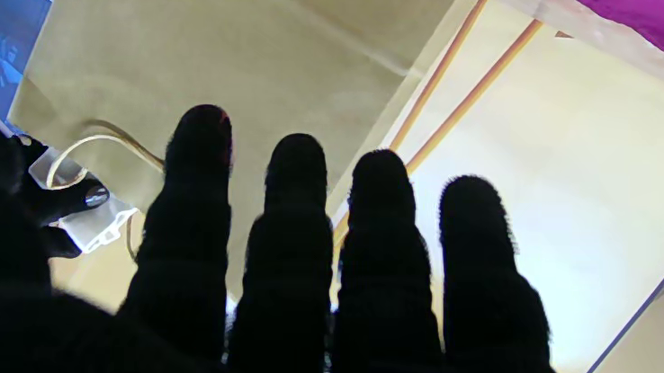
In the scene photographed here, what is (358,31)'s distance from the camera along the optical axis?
0.235m

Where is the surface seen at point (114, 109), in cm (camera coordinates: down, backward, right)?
(-4.5, -27.0, -12.7)

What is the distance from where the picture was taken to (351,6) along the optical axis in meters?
0.234

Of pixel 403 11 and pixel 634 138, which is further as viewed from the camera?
pixel 634 138

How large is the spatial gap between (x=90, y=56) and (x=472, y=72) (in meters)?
0.499

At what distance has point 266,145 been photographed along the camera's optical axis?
0.250 meters

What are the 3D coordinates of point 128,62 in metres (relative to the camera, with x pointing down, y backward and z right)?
(-0.071, -0.263, -0.117)

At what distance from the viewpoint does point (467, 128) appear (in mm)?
648

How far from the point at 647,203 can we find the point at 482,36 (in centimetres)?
26.5

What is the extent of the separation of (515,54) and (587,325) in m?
0.333

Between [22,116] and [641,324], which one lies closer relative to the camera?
[22,116]

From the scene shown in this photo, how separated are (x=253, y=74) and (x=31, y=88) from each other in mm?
158

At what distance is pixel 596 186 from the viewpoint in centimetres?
62.5

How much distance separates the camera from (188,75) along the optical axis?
255 mm

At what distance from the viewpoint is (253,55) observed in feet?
0.806

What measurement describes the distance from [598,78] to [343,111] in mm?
483

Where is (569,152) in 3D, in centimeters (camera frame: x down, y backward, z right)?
(-4.3, -62.7, 27.6)

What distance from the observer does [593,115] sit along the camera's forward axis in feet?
2.027

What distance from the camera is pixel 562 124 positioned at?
0.625 meters

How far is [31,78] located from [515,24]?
550 millimetres

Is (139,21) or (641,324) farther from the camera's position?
(641,324)
